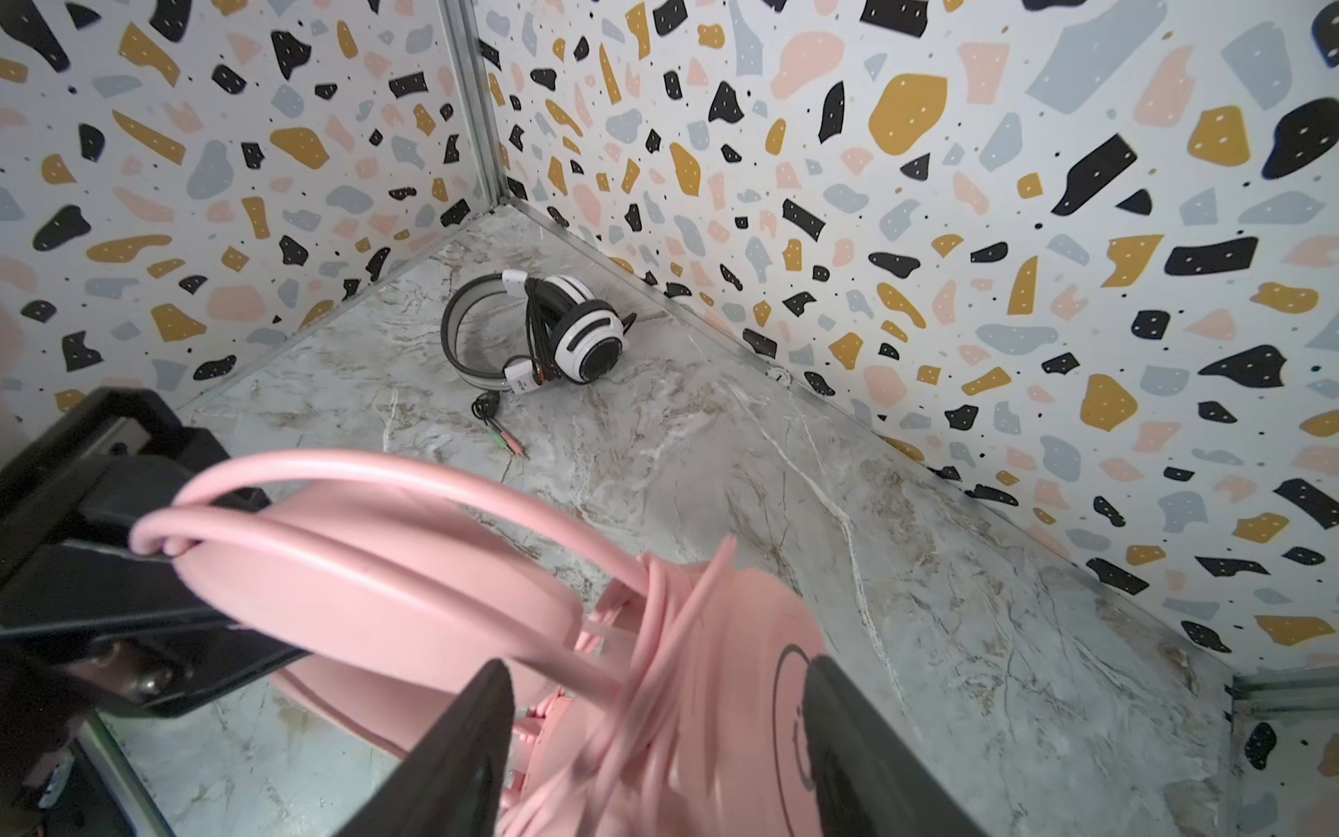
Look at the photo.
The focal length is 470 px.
[request] If fog creeps into the image from the top edge, which of the pink headset or the white-and-black headphones is swallowed first?
[reply] The white-and-black headphones.
[request] Suppose a lens blur is added that grows stronger with distance from the camera. Which of the pink headset or the white-and-black headphones would be less blurred?
[reply] The pink headset.
[request] If the camera were focused on the pink headset, would switching to the white-and-black headphones mean focusing nearer?
[reply] No.
